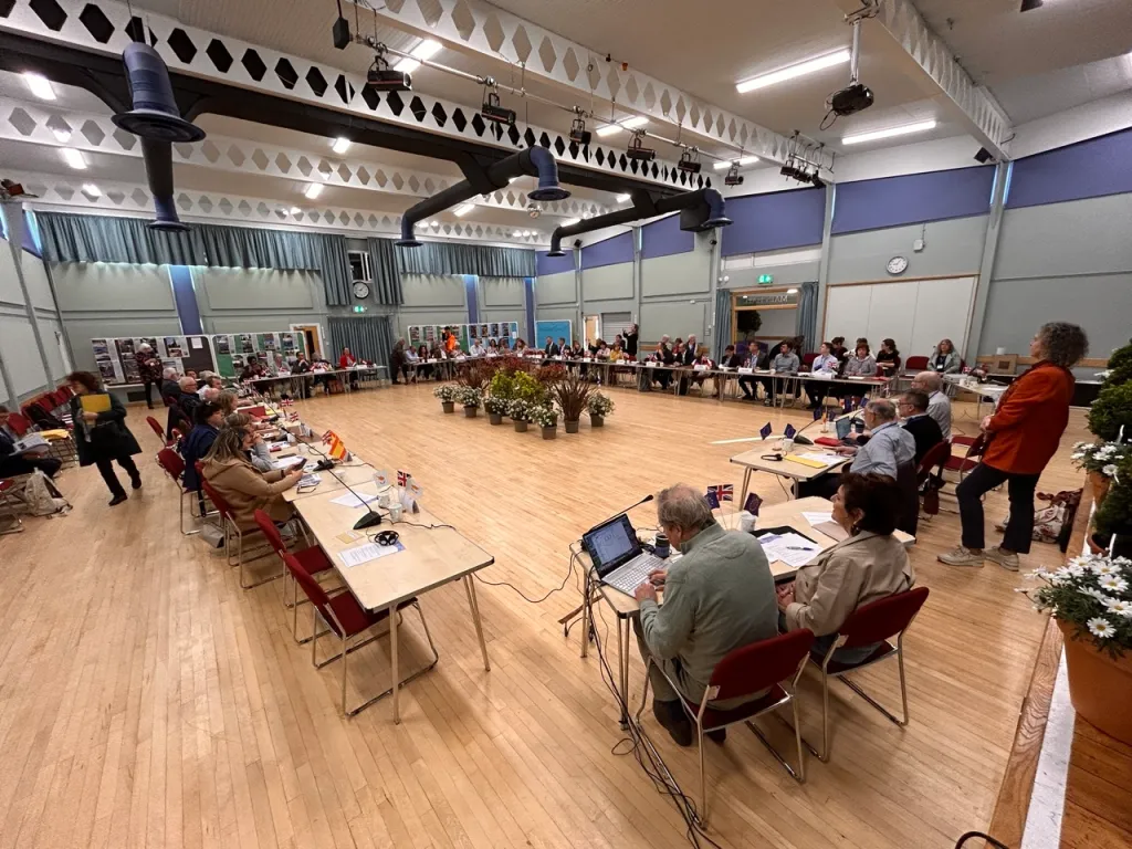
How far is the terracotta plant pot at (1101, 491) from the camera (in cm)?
294.3
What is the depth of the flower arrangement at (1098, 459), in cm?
246.9
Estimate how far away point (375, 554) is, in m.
2.379
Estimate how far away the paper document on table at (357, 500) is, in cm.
307.8
